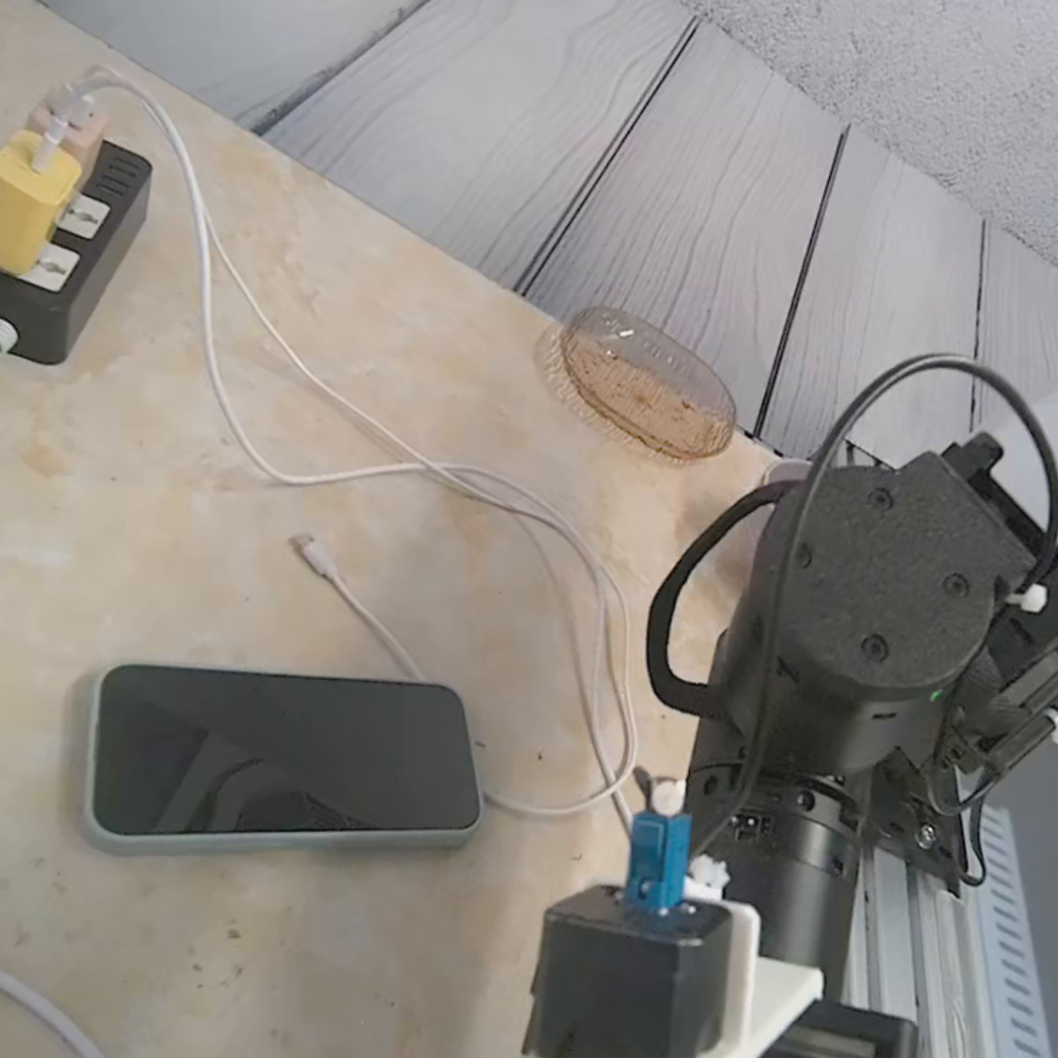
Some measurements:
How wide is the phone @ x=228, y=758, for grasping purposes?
67 millimeters
